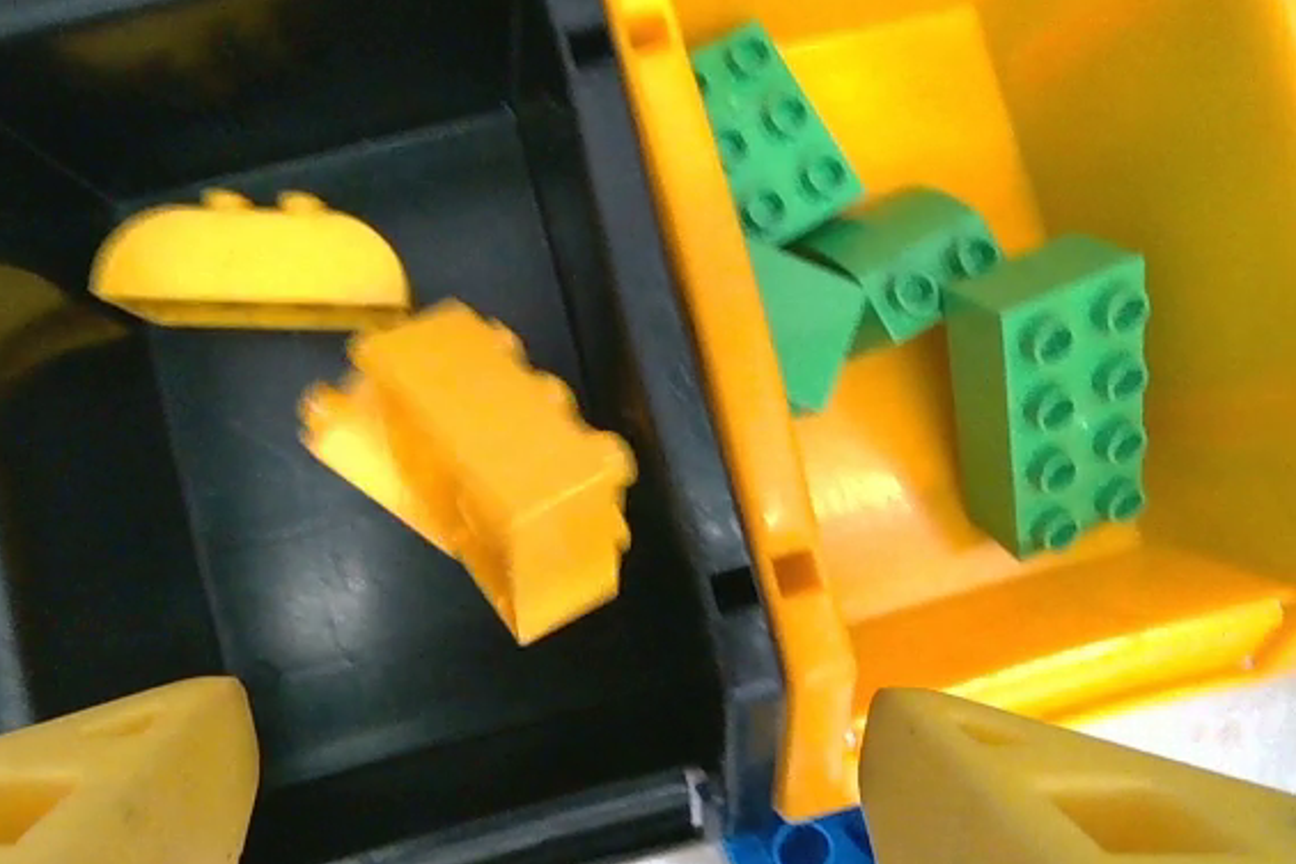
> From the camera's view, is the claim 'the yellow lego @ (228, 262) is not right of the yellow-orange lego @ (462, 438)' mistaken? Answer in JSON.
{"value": "no"}
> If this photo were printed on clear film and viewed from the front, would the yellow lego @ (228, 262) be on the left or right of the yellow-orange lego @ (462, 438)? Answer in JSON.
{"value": "left"}
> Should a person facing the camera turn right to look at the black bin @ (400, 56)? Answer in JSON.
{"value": "yes"}
